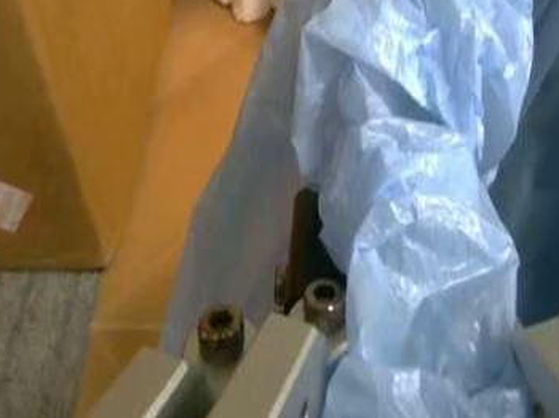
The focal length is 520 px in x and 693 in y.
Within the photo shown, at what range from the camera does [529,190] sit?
22.9 cm

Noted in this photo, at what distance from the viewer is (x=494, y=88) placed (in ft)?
0.349

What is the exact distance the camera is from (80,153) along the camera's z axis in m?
0.410

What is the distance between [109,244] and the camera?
0.483m

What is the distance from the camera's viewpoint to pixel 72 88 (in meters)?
0.387

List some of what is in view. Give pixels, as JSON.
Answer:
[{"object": "bunched bag", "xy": [417, 268]}]

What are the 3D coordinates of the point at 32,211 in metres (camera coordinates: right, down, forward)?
(-0.195, 0.001, 0.432)

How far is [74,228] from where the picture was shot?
44.7 cm

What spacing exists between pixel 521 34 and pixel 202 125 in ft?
1.636

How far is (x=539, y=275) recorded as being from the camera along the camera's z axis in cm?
24.2

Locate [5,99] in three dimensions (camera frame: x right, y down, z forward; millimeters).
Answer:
(-182, -55, 360)

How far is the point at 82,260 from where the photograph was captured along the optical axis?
476 mm

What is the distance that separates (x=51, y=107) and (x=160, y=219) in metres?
0.175
